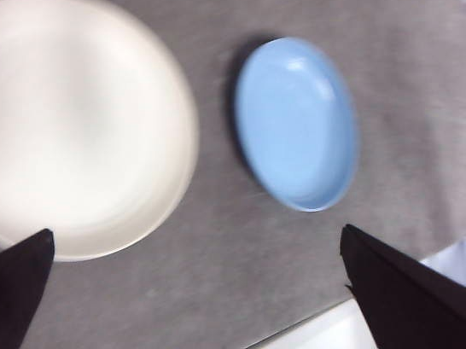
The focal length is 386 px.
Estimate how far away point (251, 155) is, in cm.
39.3
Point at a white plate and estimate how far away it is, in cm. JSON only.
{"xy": [57, 119], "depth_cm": 30.4}
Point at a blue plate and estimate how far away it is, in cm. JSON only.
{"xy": [297, 122], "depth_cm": 46.5}
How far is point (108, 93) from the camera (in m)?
0.333
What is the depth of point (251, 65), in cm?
41.1
